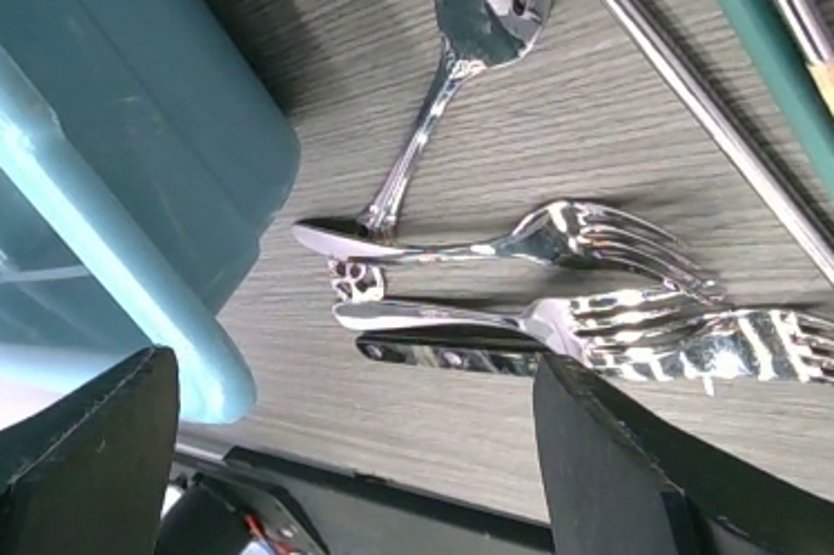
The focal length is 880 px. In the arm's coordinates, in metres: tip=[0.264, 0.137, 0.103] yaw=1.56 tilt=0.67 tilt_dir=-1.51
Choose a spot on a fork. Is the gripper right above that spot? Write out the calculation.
Fork: at (491, 12)
Spot straight below the gripper: (604, 89)
Error right in the picture: about -0.028 m
Error up in the picture: about 0.009 m
Picture right, in the arm's axes = (cos(yaw), sin(yaw)) = (cos(1.56), sin(1.56)) = (0.011, 1.000)
Picture up, in the arm's axes = (-sin(yaw), cos(yaw)) = (-1.000, 0.011)
Move = error right * picture right + error up * picture up = -0.028 * (0.011, 1.000) + 0.009 * (-1.000, 0.011) = (-0.009, -0.028) m
Target = tip + move = (0.264, 0.137) + (-0.009, -0.028) = (0.255, 0.109) m
Length of the move = sqrt((-0.009)^2 + (-0.028)^2) = 0.029 m
Lined up (within 0.02 m)? 0.029 >= 0.02, so no
